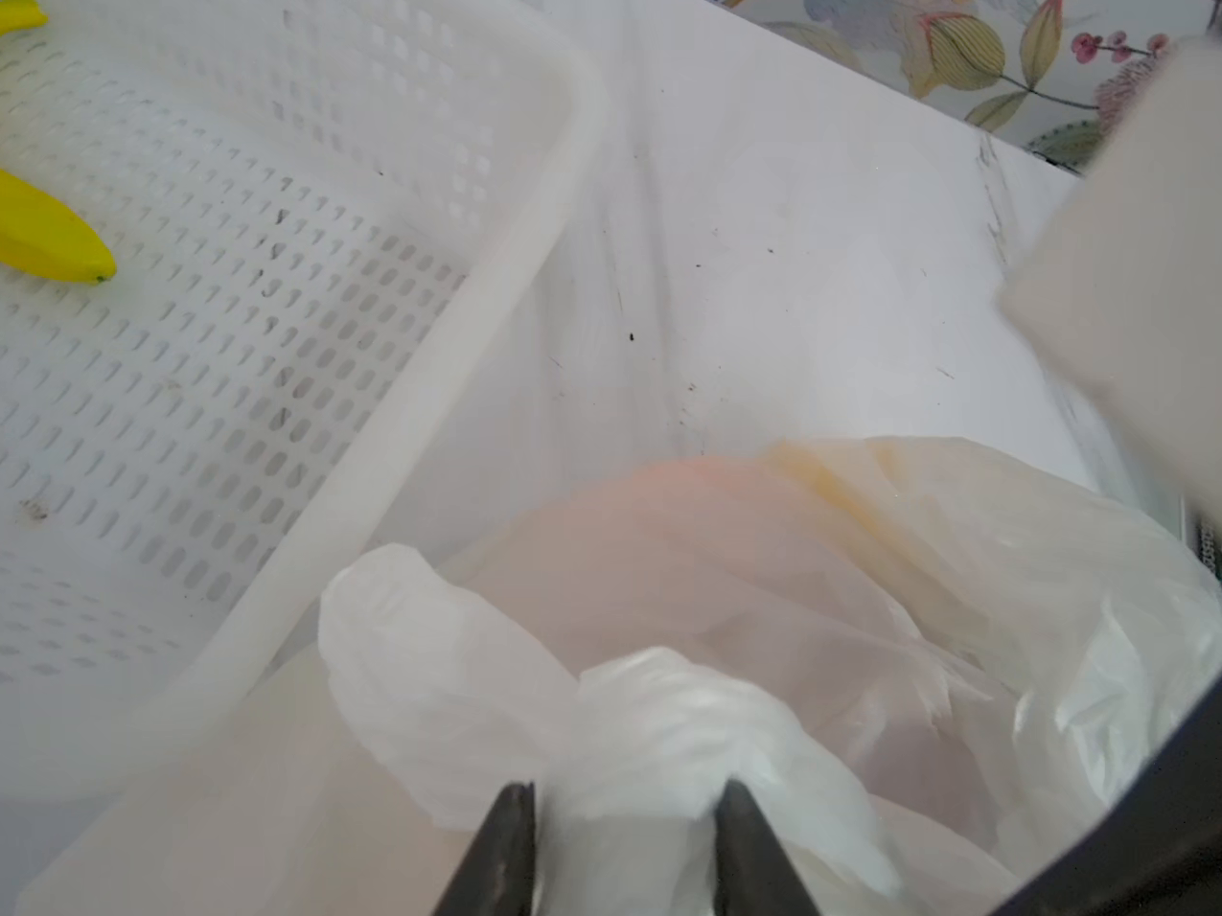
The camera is 10.8 in above the table.
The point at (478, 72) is 3.2 in above the table.
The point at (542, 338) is 0.0 in above the table.
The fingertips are 6.7 in off the table.
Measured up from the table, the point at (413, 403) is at 4.1 in.
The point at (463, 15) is 3.9 in above the table.
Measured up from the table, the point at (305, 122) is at 0.9 in.
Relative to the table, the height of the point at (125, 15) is 0.9 in.
